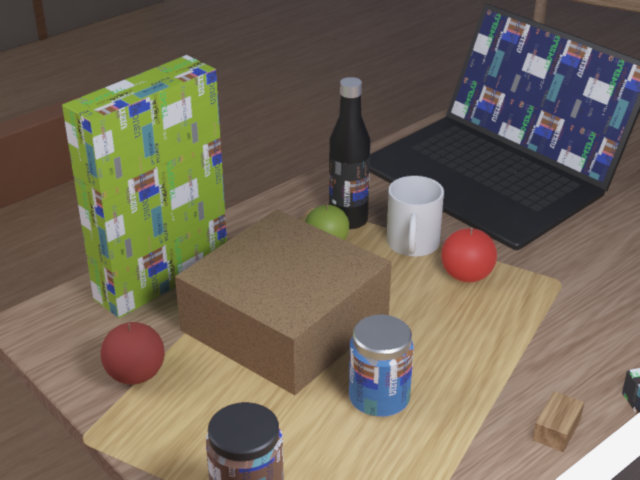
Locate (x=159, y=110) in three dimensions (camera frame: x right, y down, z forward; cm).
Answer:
(-20.0, -16.1, 130.9)

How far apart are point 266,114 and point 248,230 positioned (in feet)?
6.770

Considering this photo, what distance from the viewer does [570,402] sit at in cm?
123.8

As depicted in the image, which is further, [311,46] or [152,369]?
[311,46]

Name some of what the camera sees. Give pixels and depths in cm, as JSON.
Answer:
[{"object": "laptop", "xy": [524, 129], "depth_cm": 174.3}, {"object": "bottle", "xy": [350, 157], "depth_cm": 151.0}]

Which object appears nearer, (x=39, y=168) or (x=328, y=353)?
(x=328, y=353)

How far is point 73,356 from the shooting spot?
4.430 ft

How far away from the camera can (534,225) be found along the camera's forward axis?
5.152 feet

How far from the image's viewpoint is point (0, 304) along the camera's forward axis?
263.5 cm

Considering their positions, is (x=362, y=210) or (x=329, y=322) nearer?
(x=329, y=322)

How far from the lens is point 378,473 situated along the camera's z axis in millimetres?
1188

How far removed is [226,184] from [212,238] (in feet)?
5.330

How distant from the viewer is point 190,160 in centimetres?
138.5

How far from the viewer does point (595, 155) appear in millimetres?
1659

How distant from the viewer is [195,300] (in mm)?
1333

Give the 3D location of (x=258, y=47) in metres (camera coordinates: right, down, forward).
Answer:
(-0.226, -0.708, 3.861)

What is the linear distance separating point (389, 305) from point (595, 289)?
297 mm

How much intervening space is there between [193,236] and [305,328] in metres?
0.276
